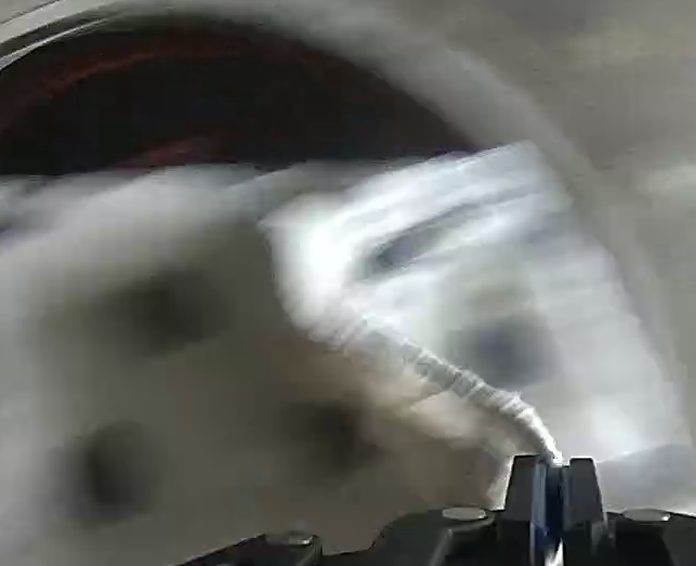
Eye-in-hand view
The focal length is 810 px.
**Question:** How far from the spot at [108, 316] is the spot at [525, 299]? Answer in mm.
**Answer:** Just about 110 millimetres.

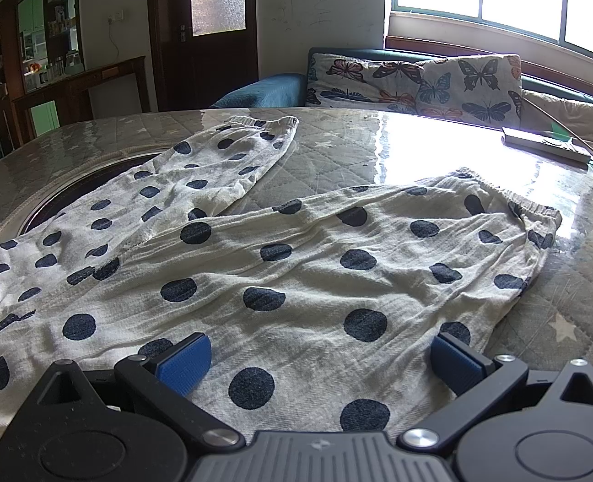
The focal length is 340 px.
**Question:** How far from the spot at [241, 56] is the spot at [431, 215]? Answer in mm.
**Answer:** Just about 2175 millimetres.

